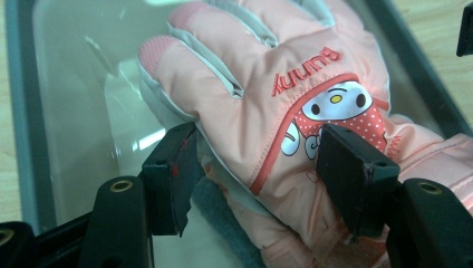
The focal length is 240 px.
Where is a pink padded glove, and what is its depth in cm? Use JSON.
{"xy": [267, 69], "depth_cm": 9.9}
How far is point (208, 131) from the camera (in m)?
0.086
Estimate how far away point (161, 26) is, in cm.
17.6
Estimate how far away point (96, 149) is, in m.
0.143
